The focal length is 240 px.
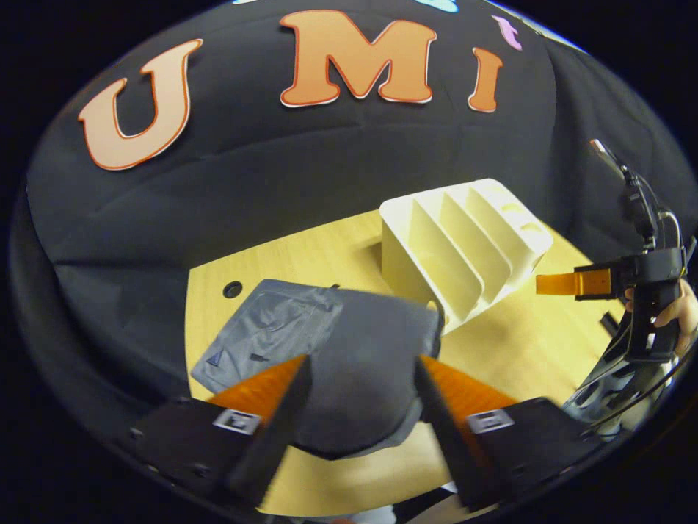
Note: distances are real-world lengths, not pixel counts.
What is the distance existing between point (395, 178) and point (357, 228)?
202 millimetres

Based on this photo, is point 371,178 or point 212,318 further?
point 371,178

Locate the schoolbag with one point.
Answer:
(329, 350)

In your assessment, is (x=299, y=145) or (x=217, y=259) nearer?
(x=299, y=145)

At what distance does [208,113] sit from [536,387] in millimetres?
843

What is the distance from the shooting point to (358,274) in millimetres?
562

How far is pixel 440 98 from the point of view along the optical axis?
0.393m

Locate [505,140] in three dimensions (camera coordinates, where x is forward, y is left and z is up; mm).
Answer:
(507, -473, 429)

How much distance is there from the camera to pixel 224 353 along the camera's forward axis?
14.49 inches

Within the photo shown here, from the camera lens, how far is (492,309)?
1.404ft

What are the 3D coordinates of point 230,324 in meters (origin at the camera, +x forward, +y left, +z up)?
(0.429, 0.247, -0.145)

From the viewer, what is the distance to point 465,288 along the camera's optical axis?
1.250ft

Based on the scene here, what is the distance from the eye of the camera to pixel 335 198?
0.630 metres

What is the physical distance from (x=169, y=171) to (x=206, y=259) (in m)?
0.326

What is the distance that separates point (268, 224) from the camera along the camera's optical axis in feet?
1.999

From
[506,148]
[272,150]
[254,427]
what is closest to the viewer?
[254,427]

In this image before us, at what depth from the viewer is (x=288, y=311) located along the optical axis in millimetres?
443

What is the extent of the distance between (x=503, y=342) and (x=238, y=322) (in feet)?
1.766
